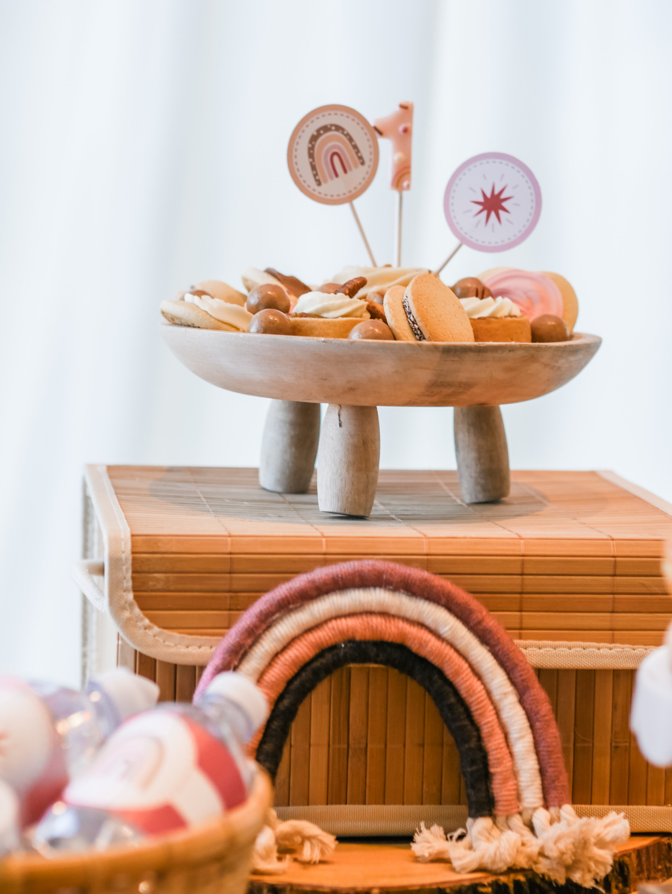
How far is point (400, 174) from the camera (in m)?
1.080
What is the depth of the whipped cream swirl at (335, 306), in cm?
96.9
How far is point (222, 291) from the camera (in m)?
1.030
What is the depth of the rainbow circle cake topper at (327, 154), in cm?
105.6
